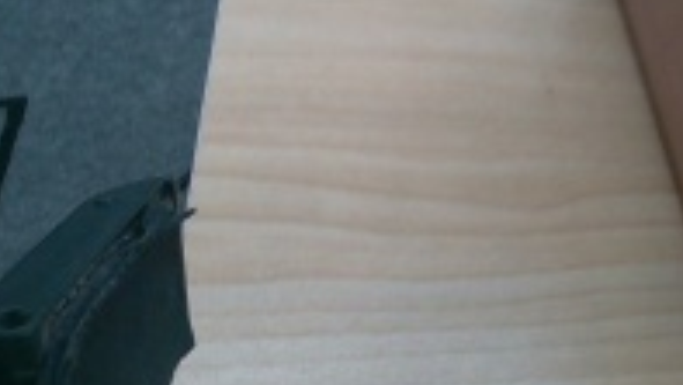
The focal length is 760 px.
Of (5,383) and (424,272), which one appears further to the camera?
(424,272)

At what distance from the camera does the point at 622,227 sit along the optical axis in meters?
0.20

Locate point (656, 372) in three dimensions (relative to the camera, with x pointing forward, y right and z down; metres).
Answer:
(0.179, 0.077, 0.044)

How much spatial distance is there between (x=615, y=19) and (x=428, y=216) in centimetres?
10.9

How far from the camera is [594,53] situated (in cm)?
24.2

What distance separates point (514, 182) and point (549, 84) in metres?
0.04

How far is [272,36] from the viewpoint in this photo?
0.24 m

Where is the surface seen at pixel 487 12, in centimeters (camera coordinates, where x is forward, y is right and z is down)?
(25.2, 5.0, -6.1)

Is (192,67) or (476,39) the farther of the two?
(192,67)

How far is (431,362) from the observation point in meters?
0.18

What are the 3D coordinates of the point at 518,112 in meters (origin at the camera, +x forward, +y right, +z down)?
(0.226, 0.054, -0.024)

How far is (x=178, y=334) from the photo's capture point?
98 mm

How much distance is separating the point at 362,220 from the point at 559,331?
0.190ft

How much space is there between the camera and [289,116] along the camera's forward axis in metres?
0.22

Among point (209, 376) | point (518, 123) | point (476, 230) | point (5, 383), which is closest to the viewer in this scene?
point (5, 383)

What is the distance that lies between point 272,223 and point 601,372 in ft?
0.30

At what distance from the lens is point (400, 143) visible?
217 mm

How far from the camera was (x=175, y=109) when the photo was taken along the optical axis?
99.2cm

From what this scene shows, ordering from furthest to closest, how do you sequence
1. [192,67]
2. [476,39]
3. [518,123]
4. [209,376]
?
[192,67]
[476,39]
[518,123]
[209,376]

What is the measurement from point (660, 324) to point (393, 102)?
3.83 inches

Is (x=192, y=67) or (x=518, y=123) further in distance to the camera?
(x=192, y=67)

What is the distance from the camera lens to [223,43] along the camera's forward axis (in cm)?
23.7

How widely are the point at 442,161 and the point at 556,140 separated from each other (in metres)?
0.04
